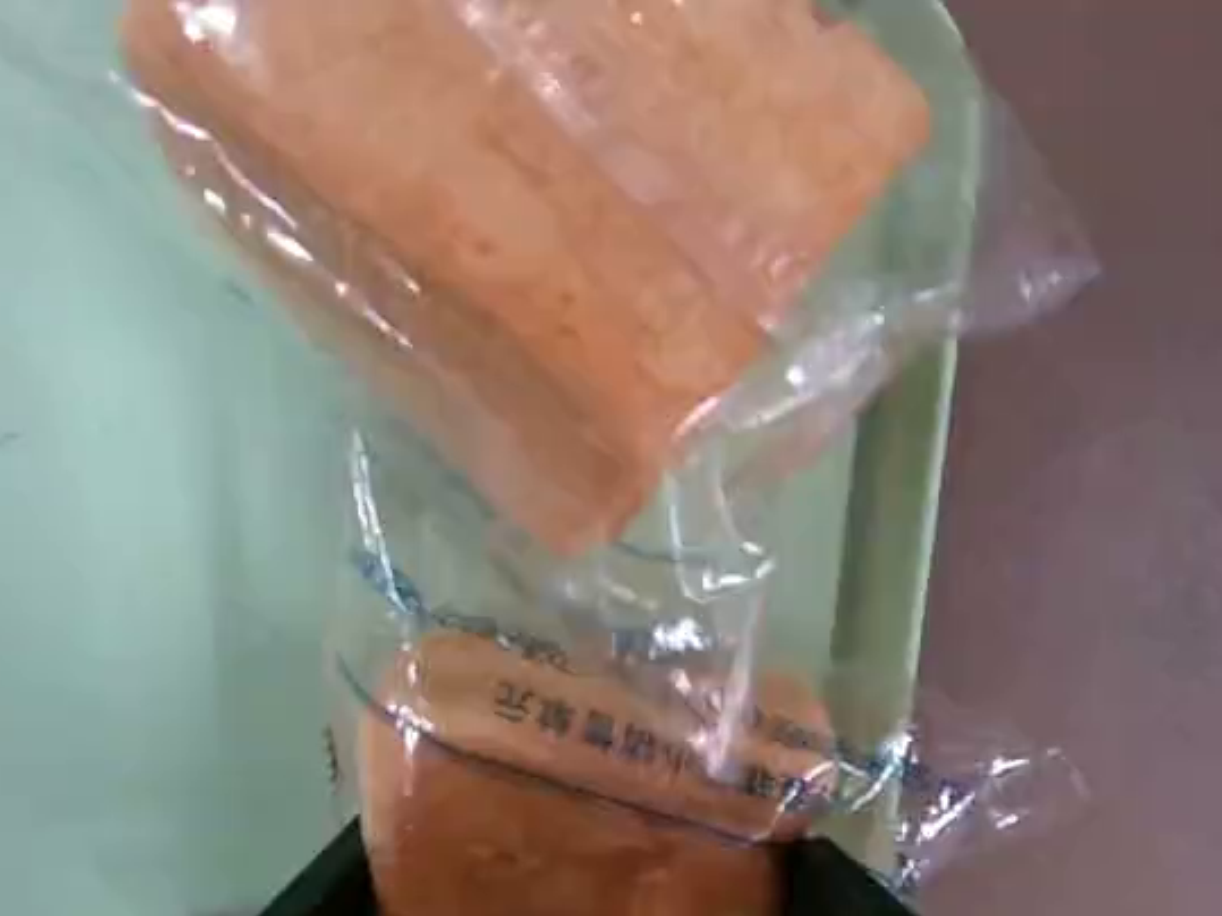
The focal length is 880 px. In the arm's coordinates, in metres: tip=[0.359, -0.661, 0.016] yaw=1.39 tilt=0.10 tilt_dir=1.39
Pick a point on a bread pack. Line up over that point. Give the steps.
Bread pack: pixel (583, 908)
Where the gripper would land: (605, 839)
Offset right in the image ≈ -0.003 m
Offset up in the image ≈ 0.008 m (as if seen from straight overhead; perspective puts the point's pixel below the landing spot)
Image right, in the arm's axes = (cos(yaw), sin(yaw)) = (cos(1.39), sin(1.39)) = (0.180, 0.984)
Image up, in the arm's axes = (-sin(yaw), cos(yaw)) = (-0.984, 0.180)
Move = offset right × image right + offset up × image up = -0.003 × (0.180, 0.984) + 0.008 × (-0.984, 0.180) = (-0.008, -0.002) m
Goal = tip + move = (0.359, -0.661) + (-0.008, -0.002) = (0.351, -0.663) m
Distance to move = √((-0.008)² + (-0.002)²) = 0.008 m
Lined up already (within 0.02 m)? 0.008 < 0.02, so yes
